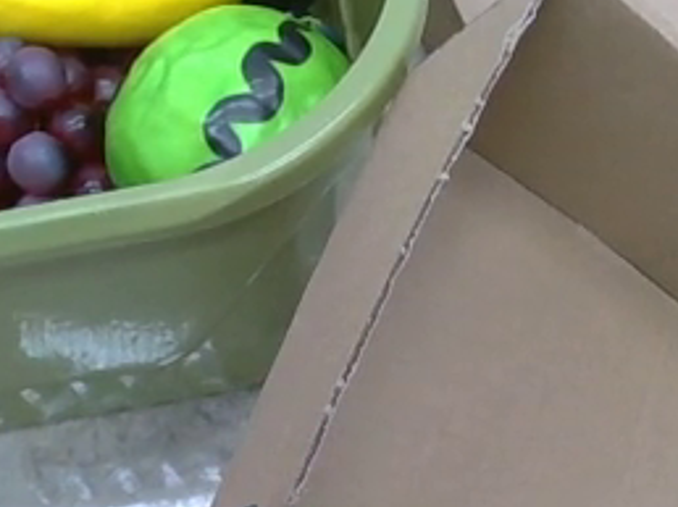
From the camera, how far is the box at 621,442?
25.2cm
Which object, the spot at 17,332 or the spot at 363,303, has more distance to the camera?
the spot at 17,332
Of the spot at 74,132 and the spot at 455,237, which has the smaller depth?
the spot at 455,237
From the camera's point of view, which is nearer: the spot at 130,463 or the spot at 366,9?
the spot at 366,9
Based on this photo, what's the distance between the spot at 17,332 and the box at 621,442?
16.9cm
